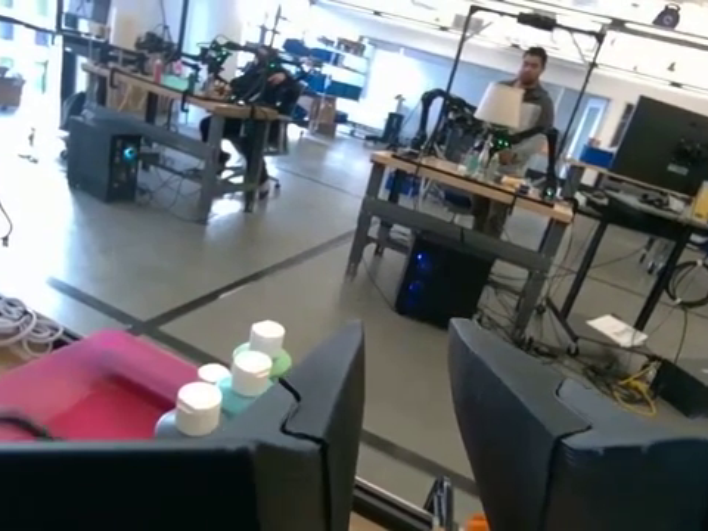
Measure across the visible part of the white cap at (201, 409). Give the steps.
Physical span ≈ 2.6 cm
Endpoints: (176, 409), (220, 409)
Span in pixels = 220 - 176 = 44 px
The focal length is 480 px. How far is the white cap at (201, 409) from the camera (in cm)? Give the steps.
Distance = focal length × physical span / span in pixels = 480 × 2.6 / 44 = 28.4 cm
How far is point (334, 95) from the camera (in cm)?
508.2
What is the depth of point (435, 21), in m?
4.706
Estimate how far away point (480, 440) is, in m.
0.091
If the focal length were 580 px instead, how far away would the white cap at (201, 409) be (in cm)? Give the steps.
Distance = focal length × physical span / span in pixels = 580 × 2.6 / 44 = 34.3 cm
